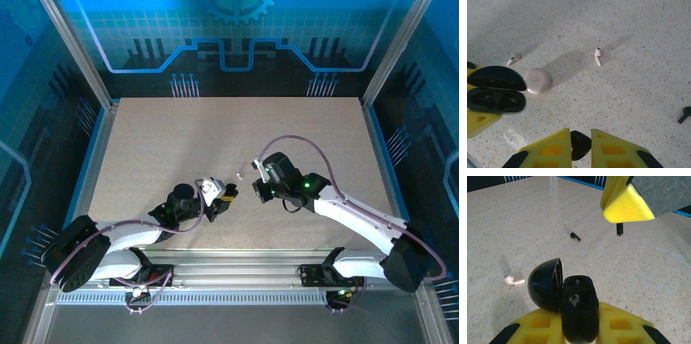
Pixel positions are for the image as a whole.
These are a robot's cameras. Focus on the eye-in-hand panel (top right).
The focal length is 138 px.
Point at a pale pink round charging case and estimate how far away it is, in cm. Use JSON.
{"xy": [537, 80], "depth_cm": 24.5}
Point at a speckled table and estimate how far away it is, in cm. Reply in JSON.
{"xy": [624, 87], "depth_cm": 24.4}
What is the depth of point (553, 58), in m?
0.274
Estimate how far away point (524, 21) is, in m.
0.305
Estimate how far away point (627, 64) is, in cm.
25.3
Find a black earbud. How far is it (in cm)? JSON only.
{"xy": [579, 145], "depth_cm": 8.3}
